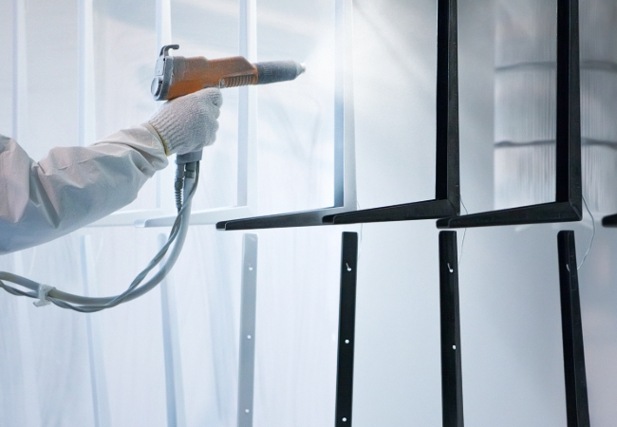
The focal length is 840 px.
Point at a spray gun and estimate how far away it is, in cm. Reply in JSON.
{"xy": [209, 77], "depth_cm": 174.4}
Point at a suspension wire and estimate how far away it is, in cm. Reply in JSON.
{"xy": [592, 234], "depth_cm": 168.1}
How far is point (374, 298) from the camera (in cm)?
228.7
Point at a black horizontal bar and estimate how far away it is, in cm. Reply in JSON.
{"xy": [514, 215], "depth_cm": 151.0}
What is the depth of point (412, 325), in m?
2.171
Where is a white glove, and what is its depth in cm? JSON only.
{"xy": [188, 121], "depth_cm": 165.7}
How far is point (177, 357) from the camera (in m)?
2.255
